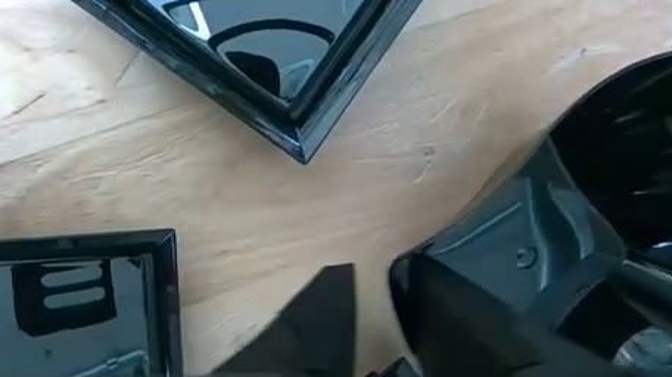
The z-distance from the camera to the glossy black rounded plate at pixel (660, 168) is 12 centimeters.
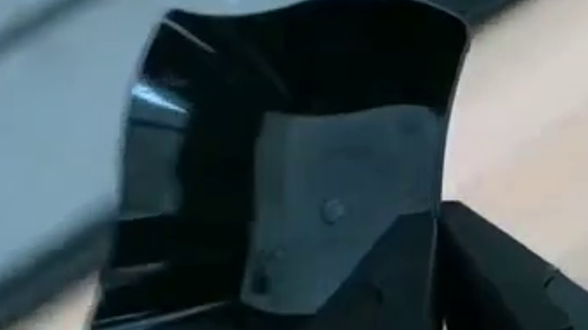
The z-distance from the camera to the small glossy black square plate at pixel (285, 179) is 13 centimeters.
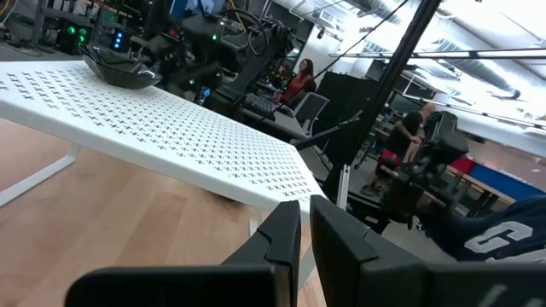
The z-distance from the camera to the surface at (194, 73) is 53 centimeters.
